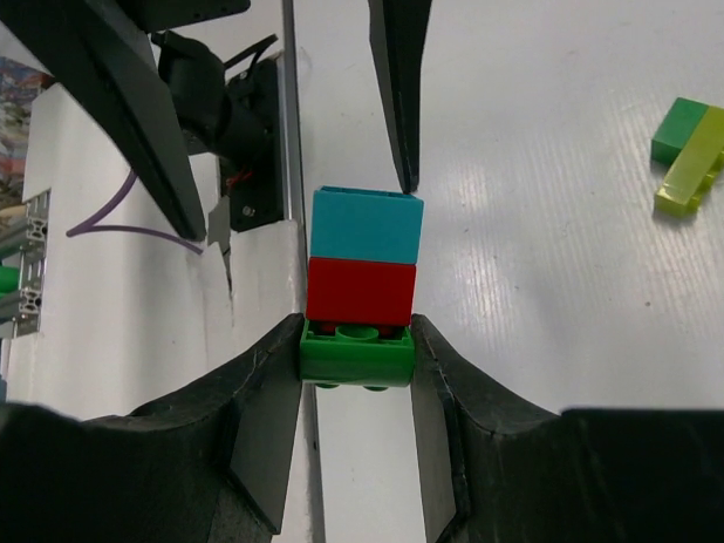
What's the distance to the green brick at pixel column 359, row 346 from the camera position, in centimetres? 12.6 centimetres.
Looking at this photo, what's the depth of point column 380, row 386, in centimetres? 13.0 centimetres.
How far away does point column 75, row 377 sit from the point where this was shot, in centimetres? 64.8 centimetres.
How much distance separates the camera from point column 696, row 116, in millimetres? 279 millimetres.
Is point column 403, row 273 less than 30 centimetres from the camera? Yes.
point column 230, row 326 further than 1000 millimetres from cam No.
